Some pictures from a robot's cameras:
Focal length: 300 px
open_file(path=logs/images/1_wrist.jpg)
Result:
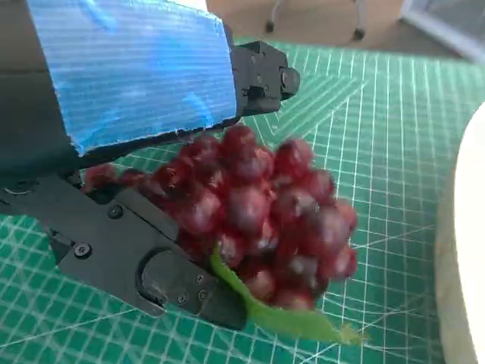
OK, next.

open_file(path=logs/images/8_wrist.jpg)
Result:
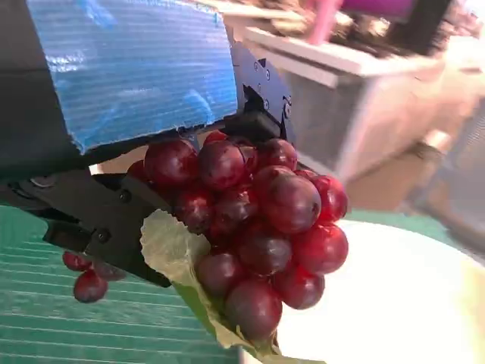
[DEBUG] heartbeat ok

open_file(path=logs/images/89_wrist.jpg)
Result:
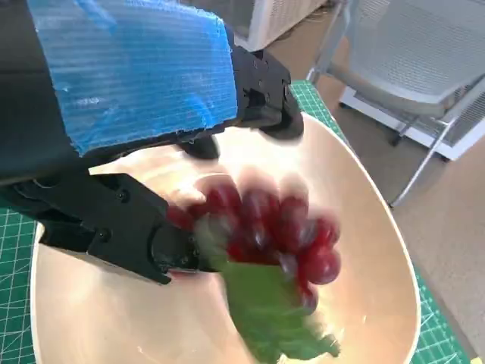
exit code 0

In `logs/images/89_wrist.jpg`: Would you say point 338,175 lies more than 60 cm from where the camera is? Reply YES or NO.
NO

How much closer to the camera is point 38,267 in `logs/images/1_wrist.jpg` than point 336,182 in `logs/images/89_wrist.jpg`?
11.4 cm

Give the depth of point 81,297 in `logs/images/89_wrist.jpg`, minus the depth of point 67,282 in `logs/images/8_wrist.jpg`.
-9.0 cm

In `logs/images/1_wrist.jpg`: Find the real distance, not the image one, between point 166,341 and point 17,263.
10.0 cm

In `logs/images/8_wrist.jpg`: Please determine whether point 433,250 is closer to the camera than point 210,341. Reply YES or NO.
NO

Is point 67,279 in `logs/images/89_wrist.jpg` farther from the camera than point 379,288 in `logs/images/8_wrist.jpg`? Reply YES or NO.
NO

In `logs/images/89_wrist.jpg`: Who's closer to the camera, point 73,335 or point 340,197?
Point 73,335

